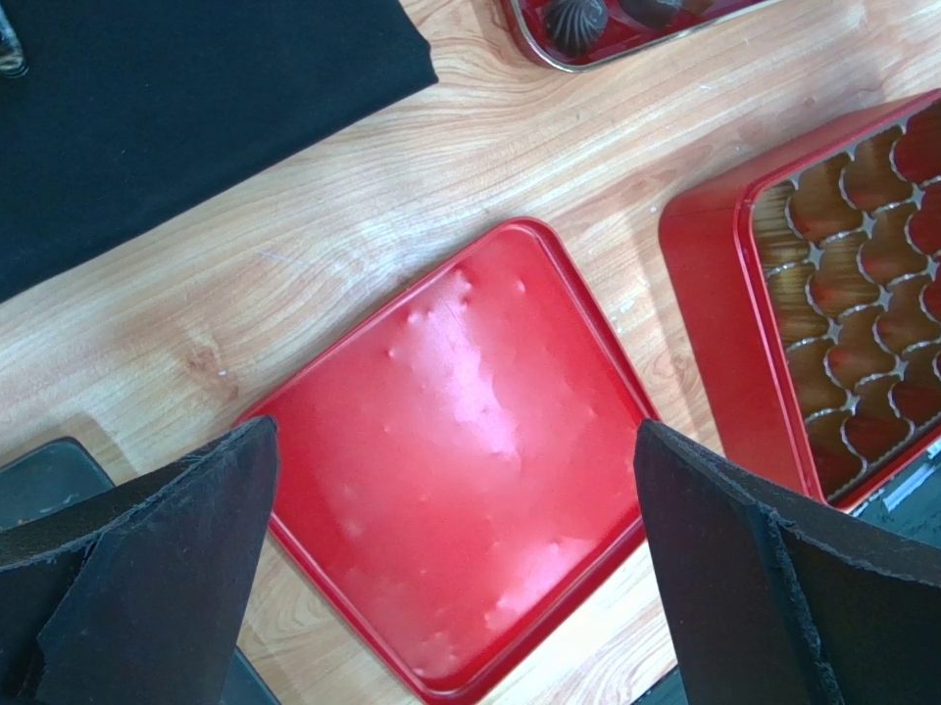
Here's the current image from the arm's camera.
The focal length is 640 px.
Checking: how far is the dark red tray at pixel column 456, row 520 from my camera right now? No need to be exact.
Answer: 31 cm
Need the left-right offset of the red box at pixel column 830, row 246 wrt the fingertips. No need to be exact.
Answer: Right: 20 cm
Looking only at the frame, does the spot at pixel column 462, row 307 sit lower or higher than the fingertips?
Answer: Higher
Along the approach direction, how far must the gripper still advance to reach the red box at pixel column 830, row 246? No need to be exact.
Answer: 19 cm
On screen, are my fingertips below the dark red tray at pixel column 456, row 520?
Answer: No
